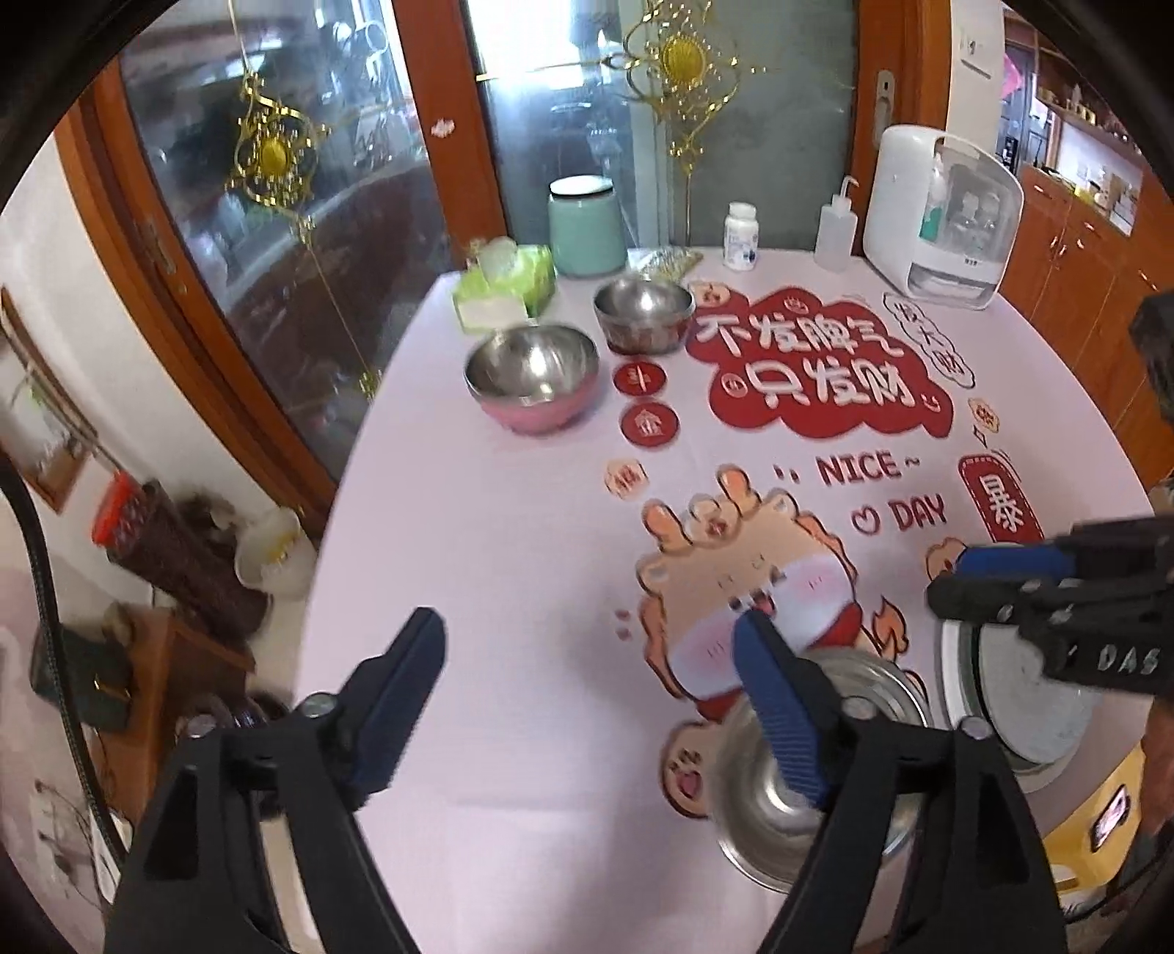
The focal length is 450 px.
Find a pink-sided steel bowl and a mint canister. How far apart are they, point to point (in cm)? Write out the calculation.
Pink-sided steel bowl: at (533, 382), depth ≈ 42.5 cm
Mint canister: at (585, 224), depth ≈ 53.5 cm
Offset across the image ≈ 26.5 cm
Depth offset = 53.5 - 42.5 = 11.0 cm
Total distance = √(offset across the image² + depth offset²) = √(26.5² + 11.0²) = 28.7 cm
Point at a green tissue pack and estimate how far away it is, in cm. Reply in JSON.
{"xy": [507, 283], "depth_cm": 50.9}
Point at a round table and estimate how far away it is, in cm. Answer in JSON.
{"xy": [514, 573], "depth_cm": 34.6}
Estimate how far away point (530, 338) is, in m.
0.424
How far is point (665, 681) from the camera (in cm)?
28.7
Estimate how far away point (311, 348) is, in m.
0.835
